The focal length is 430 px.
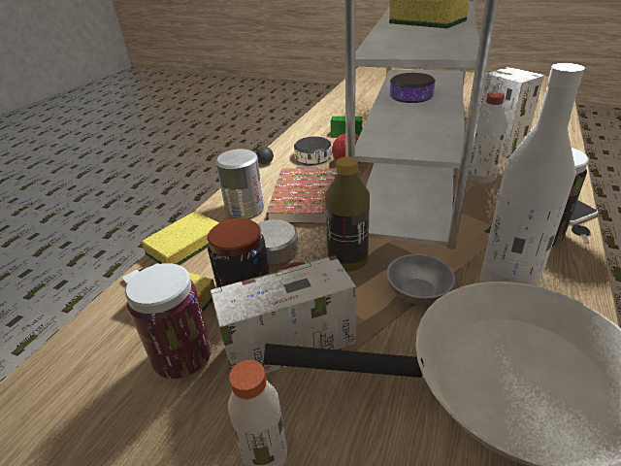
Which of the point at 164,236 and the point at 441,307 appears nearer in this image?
the point at 441,307

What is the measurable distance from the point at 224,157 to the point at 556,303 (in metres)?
0.556

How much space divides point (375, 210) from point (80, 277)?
136.7 centimetres

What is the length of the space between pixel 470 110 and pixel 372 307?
0.291 meters

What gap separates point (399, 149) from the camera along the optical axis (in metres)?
0.655

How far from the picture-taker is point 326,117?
1.191m

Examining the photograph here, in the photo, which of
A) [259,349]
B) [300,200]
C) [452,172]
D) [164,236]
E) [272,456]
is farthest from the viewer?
[452,172]

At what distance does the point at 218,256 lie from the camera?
0.568 metres

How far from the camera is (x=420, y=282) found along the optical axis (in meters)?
0.625

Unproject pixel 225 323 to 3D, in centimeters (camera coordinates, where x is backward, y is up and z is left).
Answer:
(-45.3, -9.5, 8.9)

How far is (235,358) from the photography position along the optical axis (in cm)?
48.3

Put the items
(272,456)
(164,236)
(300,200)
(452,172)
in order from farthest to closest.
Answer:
(452,172) > (300,200) > (164,236) > (272,456)

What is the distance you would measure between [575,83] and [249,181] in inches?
19.55

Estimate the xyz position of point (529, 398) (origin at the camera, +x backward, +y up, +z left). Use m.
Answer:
(-0.468, -0.180, -0.238)

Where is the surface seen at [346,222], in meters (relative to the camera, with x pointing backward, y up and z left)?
(-0.607, 0.014, -0.051)

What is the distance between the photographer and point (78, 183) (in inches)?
91.25

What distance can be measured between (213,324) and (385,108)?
0.498 metres

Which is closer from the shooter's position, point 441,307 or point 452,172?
point 441,307

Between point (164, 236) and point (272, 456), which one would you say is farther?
point (164, 236)

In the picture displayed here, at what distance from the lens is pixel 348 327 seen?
0.523m

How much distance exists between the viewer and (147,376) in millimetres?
526

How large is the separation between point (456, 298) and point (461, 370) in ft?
0.299

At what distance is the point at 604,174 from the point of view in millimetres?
2082
